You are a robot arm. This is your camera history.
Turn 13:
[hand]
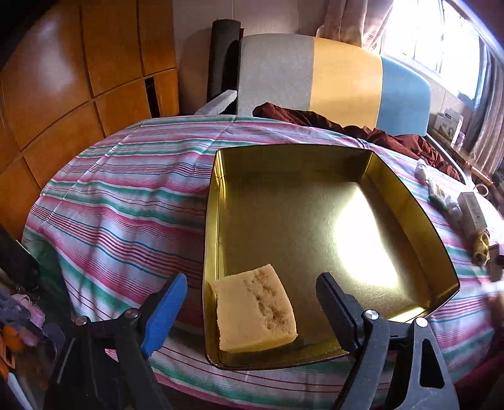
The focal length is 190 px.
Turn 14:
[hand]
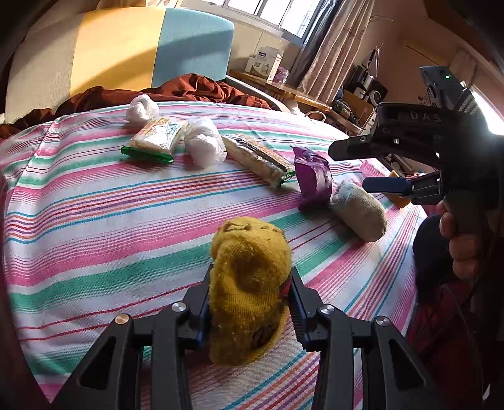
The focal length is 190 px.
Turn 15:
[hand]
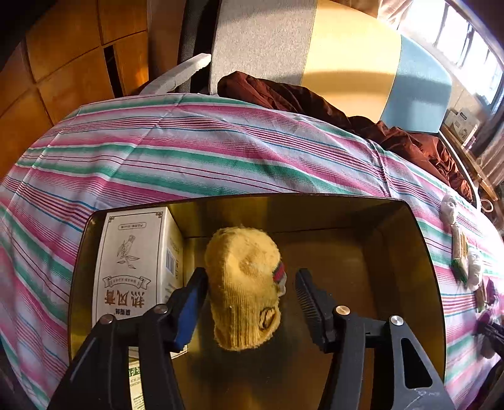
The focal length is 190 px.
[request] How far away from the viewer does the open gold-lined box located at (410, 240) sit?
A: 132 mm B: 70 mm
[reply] A
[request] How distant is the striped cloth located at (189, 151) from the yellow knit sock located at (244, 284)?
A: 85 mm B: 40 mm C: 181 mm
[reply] C
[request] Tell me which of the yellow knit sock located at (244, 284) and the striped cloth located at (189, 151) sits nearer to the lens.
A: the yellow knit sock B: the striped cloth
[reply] A
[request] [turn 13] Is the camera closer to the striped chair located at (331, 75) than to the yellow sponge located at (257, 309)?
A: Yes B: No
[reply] B
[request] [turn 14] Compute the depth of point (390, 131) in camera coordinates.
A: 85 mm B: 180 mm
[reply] A
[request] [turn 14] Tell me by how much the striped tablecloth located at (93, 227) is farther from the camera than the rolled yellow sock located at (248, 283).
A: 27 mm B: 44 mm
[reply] A
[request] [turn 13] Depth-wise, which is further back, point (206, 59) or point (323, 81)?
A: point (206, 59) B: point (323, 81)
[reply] A
